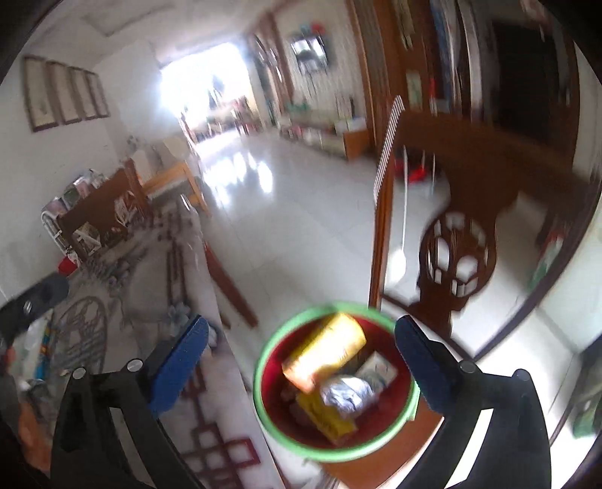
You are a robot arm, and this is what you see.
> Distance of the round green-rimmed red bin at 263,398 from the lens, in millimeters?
288 millimeters.
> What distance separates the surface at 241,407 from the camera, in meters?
0.230 meters.
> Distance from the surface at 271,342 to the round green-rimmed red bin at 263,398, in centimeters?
9.7 centimeters.
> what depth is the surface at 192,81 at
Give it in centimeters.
364.2 centimeters.
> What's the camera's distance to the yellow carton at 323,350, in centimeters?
33.1 centimeters.
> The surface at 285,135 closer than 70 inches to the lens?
No.
